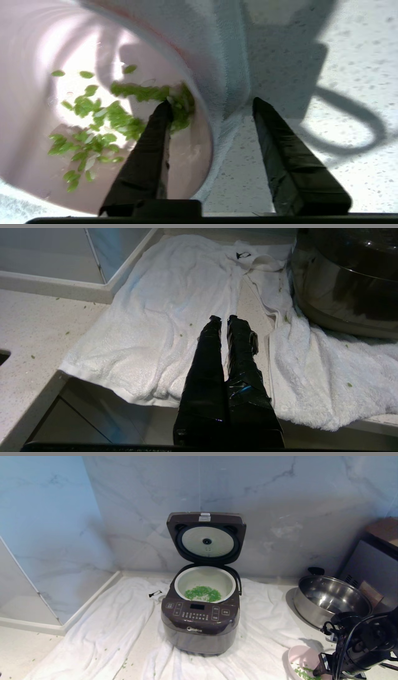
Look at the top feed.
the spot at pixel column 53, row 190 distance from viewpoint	15 cm
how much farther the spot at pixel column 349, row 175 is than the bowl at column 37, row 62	3 cm
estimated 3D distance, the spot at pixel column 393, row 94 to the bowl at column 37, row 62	22 cm
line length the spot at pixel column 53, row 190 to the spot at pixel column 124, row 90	9 cm
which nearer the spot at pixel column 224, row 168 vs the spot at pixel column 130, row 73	the spot at pixel column 130, row 73
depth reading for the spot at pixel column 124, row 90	13 cm
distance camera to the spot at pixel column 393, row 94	12 cm
